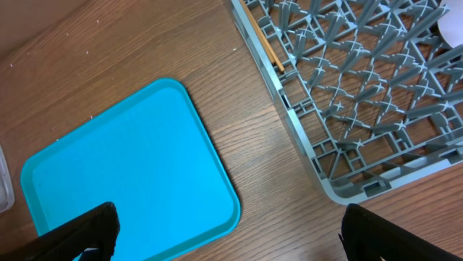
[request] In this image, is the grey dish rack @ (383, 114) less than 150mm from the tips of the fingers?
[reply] no
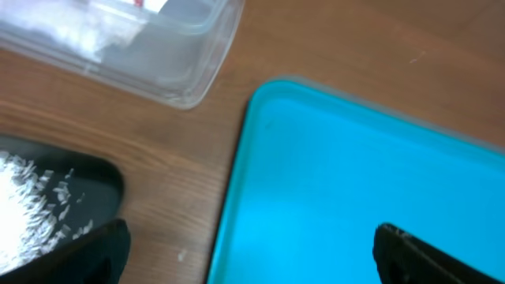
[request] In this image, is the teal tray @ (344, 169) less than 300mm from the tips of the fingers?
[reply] yes
